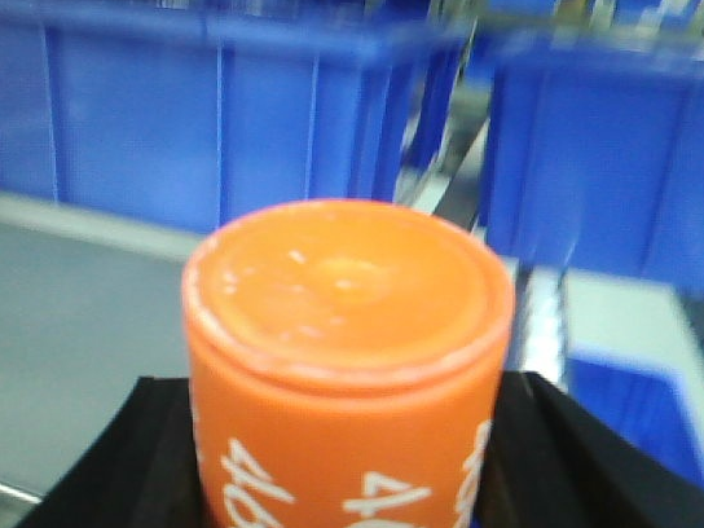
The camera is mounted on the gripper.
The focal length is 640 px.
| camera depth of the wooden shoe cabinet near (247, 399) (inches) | Not in the image. |
